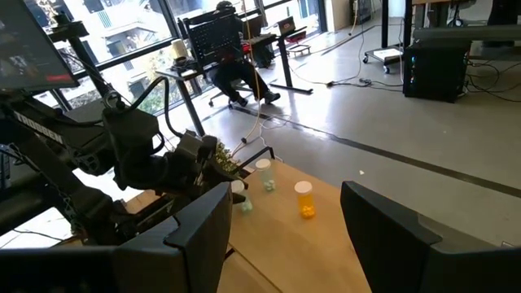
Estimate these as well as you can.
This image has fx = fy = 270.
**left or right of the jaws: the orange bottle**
I'm going with right.

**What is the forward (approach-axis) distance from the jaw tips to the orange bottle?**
Roughly 258 mm.

